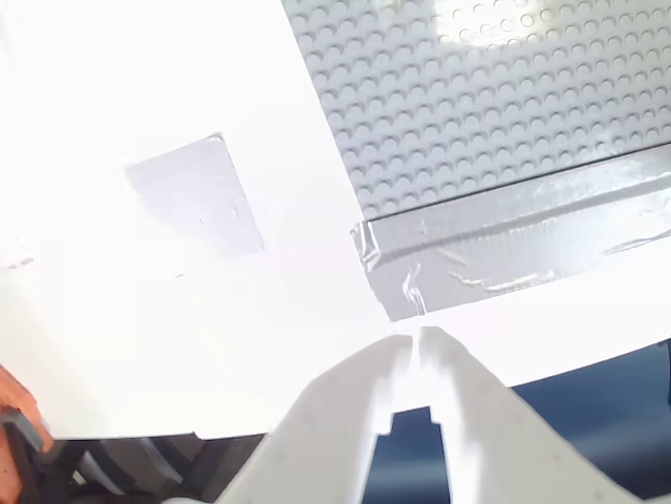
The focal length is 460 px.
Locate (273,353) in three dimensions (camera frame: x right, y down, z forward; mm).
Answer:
(-56, 79, 264)

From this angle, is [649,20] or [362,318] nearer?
[649,20]

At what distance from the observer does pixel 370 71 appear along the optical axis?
0.701ft

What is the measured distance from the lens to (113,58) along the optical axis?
0.695 feet

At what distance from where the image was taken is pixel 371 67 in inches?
8.38

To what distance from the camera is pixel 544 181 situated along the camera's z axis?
0.737 ft

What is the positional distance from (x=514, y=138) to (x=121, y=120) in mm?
208

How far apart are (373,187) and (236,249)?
0.269 feet

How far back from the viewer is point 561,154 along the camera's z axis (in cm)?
21.9

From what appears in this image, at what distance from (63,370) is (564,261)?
1.133 feet

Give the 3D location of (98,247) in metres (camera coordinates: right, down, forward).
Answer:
(-0.163, 0.016, 0.248)

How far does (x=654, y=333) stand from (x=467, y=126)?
6.99 inches

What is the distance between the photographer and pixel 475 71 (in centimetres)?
21.1

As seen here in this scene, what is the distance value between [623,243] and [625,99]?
3.14 inches

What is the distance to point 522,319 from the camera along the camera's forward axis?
0.253 m

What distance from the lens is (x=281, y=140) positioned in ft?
0.741

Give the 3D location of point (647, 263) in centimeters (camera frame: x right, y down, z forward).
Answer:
(16.0, 2.4, 23.2)

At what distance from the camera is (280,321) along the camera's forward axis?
0.258 meters

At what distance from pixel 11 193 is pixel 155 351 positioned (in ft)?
0.467

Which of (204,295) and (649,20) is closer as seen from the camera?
(649,20)
